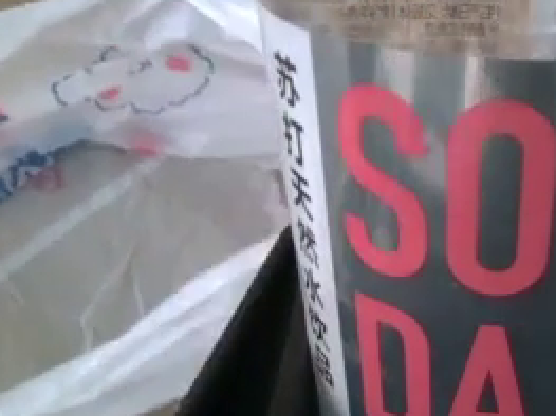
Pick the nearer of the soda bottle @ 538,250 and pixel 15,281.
The soda bottle @ 538,250.
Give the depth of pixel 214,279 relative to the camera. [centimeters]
33.1 centimetres.
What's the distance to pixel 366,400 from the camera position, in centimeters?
8.6 centimetres.
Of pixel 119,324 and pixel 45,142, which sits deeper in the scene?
Pixel 45,142.
